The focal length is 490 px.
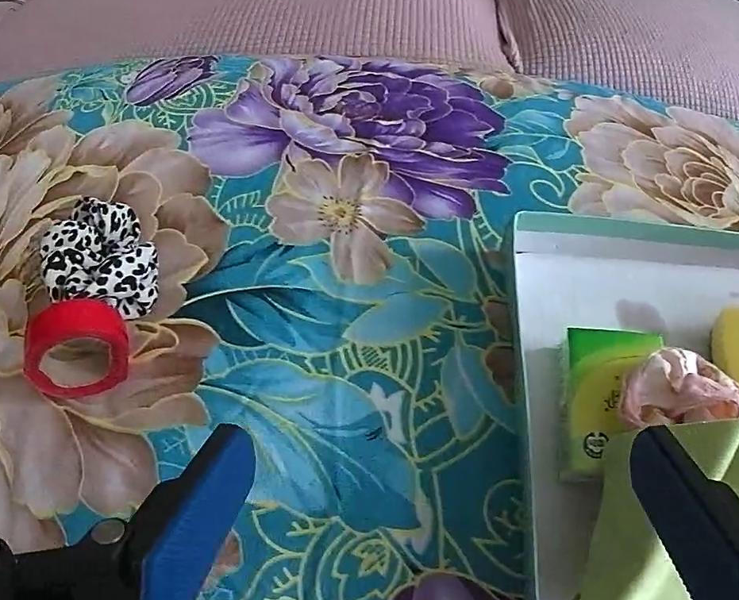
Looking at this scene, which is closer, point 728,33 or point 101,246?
point 101,246

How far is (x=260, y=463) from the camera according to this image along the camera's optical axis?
0.614 ft

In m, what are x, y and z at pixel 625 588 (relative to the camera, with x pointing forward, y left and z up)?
(0.118, -0.077, -0.092)

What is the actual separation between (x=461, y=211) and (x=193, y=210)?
5.82 inches

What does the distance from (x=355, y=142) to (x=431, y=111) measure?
0.06 m

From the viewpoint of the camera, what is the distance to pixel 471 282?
230 mm

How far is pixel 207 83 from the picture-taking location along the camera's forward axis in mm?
318

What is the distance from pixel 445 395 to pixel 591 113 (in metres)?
0.23

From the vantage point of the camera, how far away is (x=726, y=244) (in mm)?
212

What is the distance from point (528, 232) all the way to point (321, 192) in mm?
112

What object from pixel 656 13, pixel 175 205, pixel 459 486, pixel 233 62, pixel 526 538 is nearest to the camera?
pixel 526 538

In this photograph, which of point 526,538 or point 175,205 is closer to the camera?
point 526,538

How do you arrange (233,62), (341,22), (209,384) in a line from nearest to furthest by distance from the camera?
1. (209,384)
2. (233,62)
3. (341,22)

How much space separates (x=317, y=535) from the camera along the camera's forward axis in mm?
174

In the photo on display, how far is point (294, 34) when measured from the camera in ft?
1.21

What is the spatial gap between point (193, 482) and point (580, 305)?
191 millimetres

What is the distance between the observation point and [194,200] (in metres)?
0.26

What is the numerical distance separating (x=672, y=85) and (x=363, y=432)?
0.41m

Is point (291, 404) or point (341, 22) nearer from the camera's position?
point (291, 404)

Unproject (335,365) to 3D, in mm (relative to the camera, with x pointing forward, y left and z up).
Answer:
(210, 15, -28)

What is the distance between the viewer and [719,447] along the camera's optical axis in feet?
0.39

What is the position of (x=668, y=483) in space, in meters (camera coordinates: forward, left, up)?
(0.083, -0.061, -0.039)

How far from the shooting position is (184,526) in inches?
3.17
